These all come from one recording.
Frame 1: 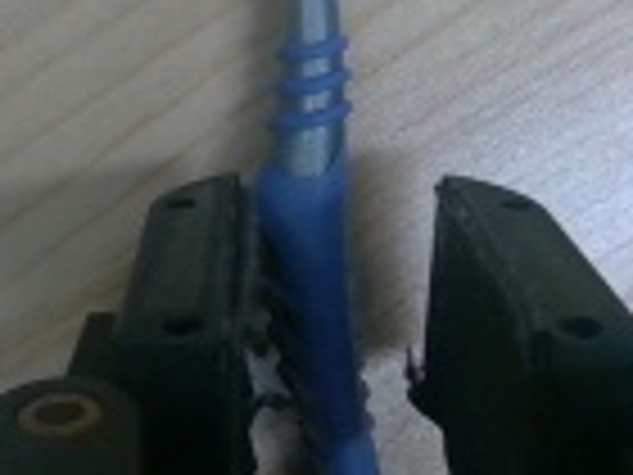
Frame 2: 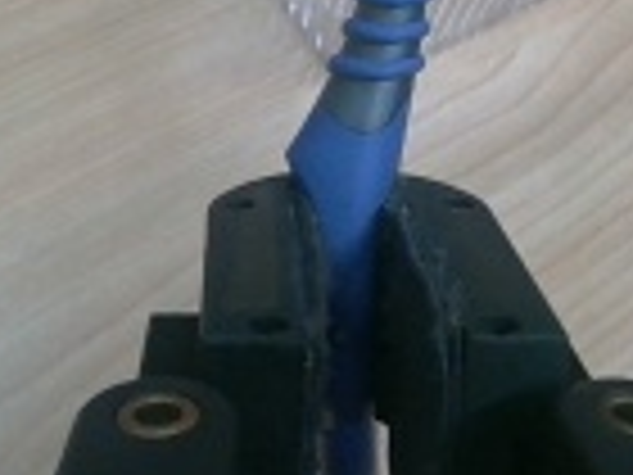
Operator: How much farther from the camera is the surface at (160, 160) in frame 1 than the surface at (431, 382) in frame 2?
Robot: 2.6 cm
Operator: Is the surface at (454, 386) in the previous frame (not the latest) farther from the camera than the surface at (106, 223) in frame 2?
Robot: no
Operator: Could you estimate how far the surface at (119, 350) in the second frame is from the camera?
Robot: 21.1 cm
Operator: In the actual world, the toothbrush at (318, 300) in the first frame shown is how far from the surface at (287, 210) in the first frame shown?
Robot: 0.9 cm
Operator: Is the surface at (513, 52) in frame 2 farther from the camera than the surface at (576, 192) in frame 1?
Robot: yes
